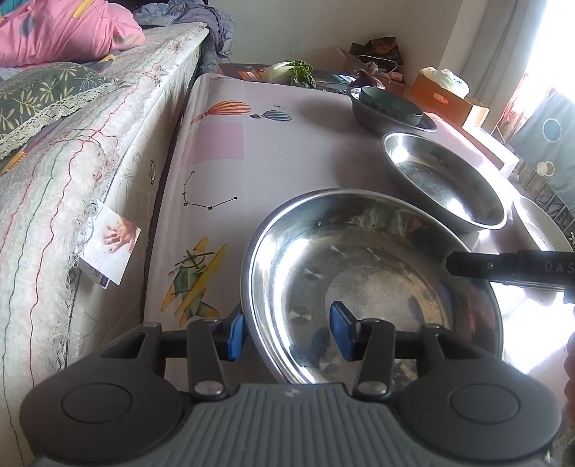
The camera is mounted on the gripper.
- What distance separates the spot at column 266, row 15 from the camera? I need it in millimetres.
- That's 1389 mm.
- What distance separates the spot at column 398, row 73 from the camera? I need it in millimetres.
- That's 1473 mm.
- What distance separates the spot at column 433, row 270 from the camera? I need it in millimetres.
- That's 195 mm.
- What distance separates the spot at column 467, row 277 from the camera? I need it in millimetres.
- That's 175 mm.
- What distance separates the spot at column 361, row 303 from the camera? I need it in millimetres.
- That's 175 mm.
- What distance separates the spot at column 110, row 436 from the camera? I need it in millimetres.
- That's 36 mm.
